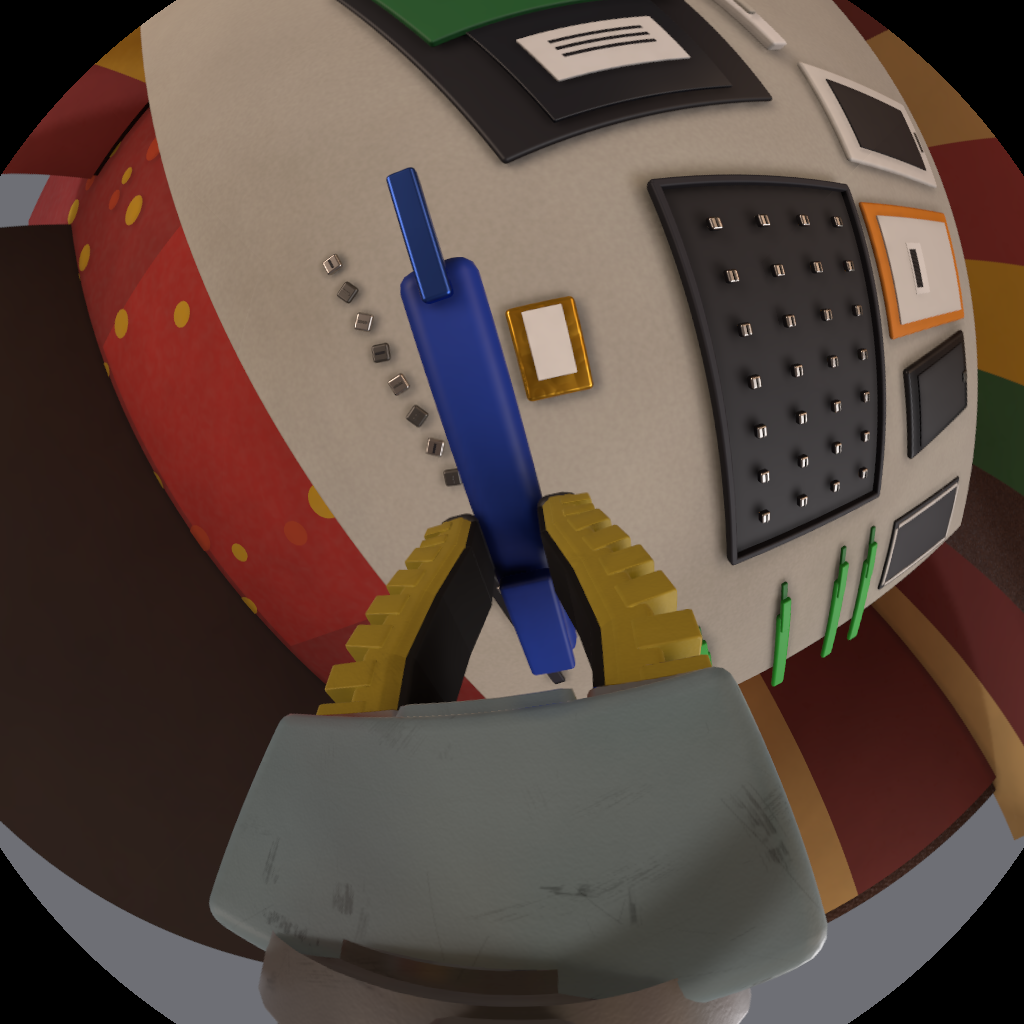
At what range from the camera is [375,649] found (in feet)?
0.268

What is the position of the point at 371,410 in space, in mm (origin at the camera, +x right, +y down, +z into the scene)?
(-109, -79, 265)

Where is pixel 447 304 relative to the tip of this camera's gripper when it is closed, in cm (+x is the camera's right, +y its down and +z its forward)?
(-2.2, -7.8, -3.7)

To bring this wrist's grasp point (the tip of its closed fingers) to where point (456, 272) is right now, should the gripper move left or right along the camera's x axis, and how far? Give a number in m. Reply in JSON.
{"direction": "left", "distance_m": 0.019}

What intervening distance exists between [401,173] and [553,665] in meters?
0.206

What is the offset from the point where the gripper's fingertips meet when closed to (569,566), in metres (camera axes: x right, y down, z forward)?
(0.014, 0.003, -0.043)

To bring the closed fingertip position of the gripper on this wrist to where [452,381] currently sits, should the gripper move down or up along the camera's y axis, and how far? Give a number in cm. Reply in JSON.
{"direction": "up", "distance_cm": 5.5}

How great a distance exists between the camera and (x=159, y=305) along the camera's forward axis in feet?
2.458

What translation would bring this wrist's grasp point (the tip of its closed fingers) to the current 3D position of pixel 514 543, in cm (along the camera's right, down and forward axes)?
(0.0, 0.0, 0.2)

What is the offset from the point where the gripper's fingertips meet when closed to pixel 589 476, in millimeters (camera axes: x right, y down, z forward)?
(61, -40, 150)

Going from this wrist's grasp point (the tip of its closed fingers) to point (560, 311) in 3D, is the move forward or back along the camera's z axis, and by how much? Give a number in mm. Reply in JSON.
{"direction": "forward", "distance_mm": 83}

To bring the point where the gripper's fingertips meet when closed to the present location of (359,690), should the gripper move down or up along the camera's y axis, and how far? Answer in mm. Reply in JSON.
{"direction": "down", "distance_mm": 28}

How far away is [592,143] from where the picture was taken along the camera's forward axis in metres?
0.168

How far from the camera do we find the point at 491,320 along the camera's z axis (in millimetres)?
110

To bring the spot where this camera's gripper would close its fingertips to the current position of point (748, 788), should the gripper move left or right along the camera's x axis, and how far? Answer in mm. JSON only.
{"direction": "right", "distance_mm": 25}

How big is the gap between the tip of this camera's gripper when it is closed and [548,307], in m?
0.173

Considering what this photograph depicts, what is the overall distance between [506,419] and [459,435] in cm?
1.7

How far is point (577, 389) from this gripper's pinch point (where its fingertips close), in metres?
0.156

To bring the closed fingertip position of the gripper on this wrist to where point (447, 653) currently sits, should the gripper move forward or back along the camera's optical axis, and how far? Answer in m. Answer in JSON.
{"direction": "back", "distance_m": 0.045}
